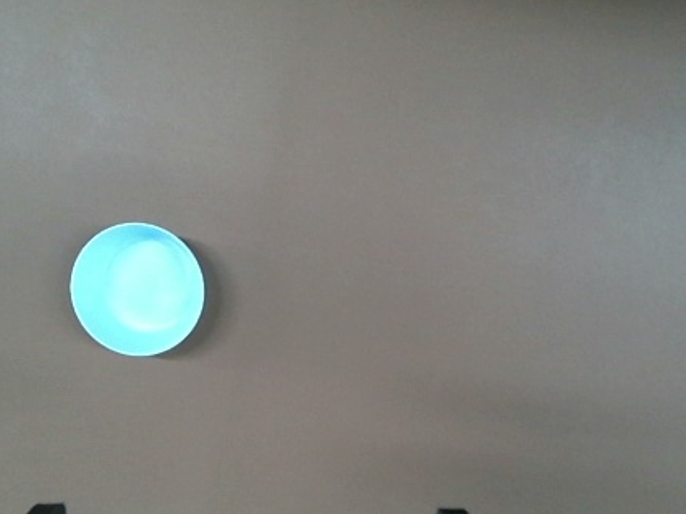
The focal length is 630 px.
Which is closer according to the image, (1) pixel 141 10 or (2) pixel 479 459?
(1) pixel 141 10

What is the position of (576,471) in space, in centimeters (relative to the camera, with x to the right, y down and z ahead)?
(22.8, 21.0, 61.6)

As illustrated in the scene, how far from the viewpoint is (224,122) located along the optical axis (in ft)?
1.900

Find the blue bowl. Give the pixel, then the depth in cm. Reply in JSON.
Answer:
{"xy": [139, 288], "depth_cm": 58.2}

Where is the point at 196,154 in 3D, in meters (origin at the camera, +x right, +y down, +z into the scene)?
(-0.136, -0.095, 0.580)

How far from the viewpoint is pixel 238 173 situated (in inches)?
22.95

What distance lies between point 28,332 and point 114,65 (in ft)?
0.873

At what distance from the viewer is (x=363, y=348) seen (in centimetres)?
59.9

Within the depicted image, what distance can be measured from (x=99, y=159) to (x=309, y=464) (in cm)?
35.5

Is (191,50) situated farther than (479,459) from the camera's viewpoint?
No

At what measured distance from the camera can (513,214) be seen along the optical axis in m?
0.598

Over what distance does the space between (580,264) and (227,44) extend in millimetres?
385

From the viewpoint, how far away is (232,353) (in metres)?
0.593

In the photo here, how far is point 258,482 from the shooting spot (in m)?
0.602

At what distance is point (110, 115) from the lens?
1.881 feet

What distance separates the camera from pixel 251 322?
1.943 ft

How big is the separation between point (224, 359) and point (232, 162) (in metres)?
0.187
